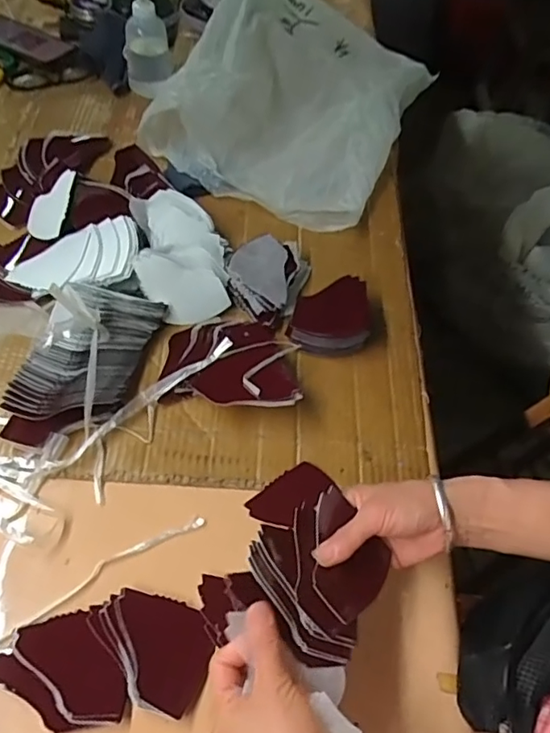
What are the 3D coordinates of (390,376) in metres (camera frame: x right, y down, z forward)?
(0.127, 0.011, 0.610)

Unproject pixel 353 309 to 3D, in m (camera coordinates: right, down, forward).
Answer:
(0.088, -0.063, 0.626)

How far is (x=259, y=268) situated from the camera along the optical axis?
2.076 feet

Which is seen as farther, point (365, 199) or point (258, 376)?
point (365, 199)

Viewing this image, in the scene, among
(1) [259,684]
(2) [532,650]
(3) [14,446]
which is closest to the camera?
(1) [259,684]

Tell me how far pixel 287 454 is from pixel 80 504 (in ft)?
0.666

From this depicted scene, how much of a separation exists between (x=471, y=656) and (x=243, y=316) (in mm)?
396

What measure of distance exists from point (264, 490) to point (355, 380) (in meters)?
0.160

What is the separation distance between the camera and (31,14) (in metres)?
0.972

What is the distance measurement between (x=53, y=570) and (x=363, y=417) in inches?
12.97

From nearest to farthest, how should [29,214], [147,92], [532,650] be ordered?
[532,650]
[29,214]
[147,92]

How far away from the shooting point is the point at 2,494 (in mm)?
500

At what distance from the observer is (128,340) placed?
1.897ft

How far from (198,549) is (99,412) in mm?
164

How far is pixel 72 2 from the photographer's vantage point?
37.87 inches

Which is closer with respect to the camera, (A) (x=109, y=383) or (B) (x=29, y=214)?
(A) (x=109, y=383)

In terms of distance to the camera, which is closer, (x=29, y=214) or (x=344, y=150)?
(x=29, y=214)

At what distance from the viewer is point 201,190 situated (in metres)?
0.747

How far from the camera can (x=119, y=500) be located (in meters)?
0.514

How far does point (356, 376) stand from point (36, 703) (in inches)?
16.31

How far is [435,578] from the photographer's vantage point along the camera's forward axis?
1.597 ft

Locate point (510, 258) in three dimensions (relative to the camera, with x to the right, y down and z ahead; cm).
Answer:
(63.7, -29.0, 152.3)

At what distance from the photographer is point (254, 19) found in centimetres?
82.0
